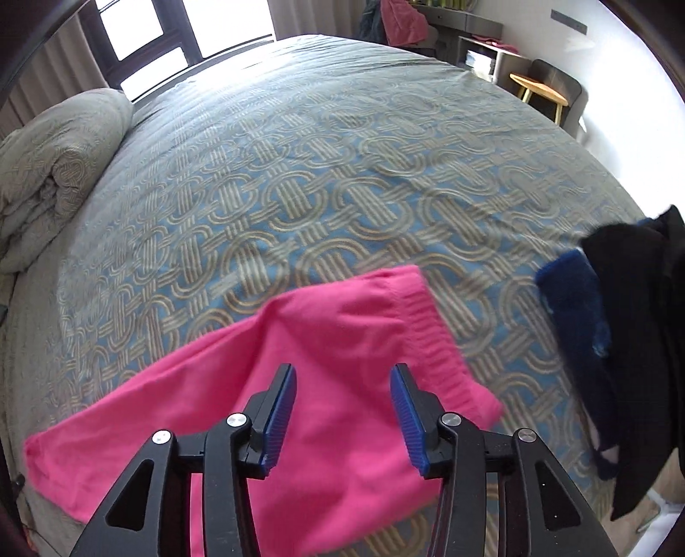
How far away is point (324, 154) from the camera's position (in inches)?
10.56

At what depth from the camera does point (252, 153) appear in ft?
0.967

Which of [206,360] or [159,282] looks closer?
[206,360]

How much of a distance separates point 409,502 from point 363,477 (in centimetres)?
3.3

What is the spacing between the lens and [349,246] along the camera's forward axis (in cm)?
21.5

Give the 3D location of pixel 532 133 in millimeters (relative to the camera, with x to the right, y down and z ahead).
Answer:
(293, -258, 269)

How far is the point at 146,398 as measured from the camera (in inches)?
6.58

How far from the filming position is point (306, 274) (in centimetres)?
20.8

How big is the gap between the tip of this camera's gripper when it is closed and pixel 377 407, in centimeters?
4.1

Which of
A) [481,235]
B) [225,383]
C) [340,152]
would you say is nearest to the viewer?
[225,383]

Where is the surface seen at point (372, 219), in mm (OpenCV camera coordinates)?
(25, -70, 222)

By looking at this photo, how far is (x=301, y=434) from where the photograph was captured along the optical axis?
0.147 metres

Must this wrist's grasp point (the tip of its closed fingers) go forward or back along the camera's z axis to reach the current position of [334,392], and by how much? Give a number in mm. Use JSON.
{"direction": "forward", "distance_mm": 28}

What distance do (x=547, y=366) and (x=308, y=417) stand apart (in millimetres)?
179

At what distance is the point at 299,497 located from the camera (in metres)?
0.128

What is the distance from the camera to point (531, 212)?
0.209 m

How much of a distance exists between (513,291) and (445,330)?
0.080 meters

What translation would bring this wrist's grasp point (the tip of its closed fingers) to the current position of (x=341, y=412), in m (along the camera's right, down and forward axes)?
(-0.002, 0.033, 0.023)

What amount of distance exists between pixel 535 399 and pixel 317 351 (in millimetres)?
164

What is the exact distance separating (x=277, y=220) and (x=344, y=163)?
99 millimetres

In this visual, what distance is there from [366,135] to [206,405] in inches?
12.84

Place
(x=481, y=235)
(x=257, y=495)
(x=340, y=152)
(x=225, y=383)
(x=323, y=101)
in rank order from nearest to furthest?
(x=257, y=495), (x=225, y=383), (x=481, y=235), (x=340, y=152), (x=323, y=101)

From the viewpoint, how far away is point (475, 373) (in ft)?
0.531

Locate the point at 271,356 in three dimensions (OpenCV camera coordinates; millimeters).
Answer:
(-48, 38, 170)

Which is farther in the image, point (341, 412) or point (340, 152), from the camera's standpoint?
point (340, 152)

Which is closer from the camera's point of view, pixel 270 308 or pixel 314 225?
pixel 270 308

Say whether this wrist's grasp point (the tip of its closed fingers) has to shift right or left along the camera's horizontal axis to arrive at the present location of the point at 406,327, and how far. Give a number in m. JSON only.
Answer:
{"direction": "right", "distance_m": 0.038}
